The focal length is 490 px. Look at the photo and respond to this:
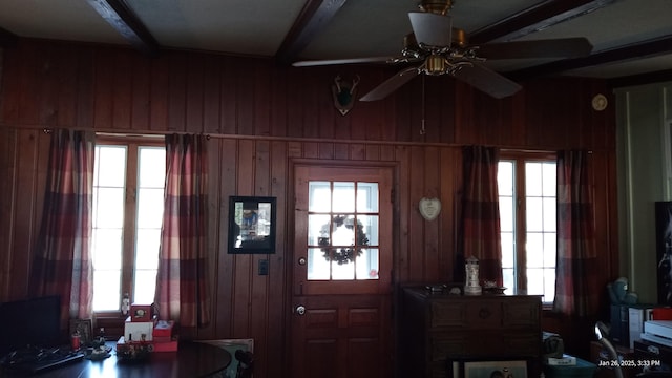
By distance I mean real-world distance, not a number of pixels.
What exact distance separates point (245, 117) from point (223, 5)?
3.49ft

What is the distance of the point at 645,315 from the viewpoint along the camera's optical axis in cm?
383

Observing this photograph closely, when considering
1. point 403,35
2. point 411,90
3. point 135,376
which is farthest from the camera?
point 411,90

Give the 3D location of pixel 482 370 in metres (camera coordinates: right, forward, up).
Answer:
(1.01, 3.39, -1.25)

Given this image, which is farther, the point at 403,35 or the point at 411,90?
the point at 411,90

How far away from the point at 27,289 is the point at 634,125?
16.5 ft

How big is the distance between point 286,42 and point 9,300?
2.63m

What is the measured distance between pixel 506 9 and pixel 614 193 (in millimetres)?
2387

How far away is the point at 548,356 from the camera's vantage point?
365cm

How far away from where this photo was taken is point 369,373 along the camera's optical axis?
12.8 ft

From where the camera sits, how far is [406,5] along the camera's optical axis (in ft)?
9.34

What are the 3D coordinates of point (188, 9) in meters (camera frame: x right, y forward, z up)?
(-0.88, 2.94, 1.07)

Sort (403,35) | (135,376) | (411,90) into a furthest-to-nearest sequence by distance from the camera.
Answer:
(411,90) → (403,35) → (135,376)

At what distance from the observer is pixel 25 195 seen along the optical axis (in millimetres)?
3488

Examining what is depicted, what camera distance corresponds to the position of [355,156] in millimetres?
3980

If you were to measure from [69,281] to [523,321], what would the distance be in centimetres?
321

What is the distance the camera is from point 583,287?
4148 mm

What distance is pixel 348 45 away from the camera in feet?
11.8

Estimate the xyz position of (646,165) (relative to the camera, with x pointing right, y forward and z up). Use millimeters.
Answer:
(2692, 4273, 205)

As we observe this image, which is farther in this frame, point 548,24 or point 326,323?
point 326,323

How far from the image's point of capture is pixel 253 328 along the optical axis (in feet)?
12.3

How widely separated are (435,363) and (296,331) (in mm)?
1078

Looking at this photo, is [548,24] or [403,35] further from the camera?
[403,35]
